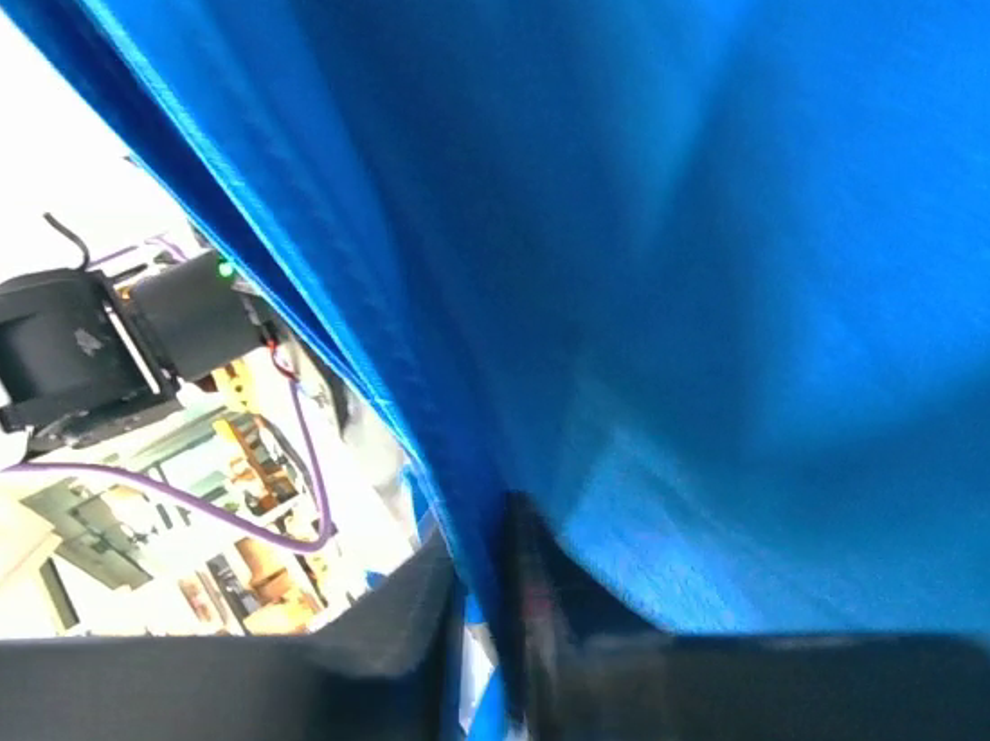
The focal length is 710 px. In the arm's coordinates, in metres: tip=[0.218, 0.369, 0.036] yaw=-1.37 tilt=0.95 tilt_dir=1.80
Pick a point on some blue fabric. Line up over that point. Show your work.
Blue fabric: at (693, 261)
Going straight down, the gripper lands at: (556, 465)
Error right in the image ≈ 0.018 m
Error up in the image ≈ 0.067 m
Image right, in the arm's axes = (cos(yaw), sin(yaw)) = (cos(-1.37), sin(-1.37)) = (0.199, -0.980)
Image up, in the arm's axes = (-sin(yaw), cos(yaw)) = (0.980, 0.199)
Move = error right × image right + error up × image up = 0.018 × (0.199, -0.980) + 0.067 × (0.980, 0.199) = (0.069, -0.004) m
Target = tip + move = (0.218, 0.369) + (0.069, -0.004) = (0.287, 0.365) m
Length of the move = √(0.069² + (-0.004)²) = 0.069 m
Lined up before moving (within 0.02 m)? 0.069 ≥ 0.02, so no
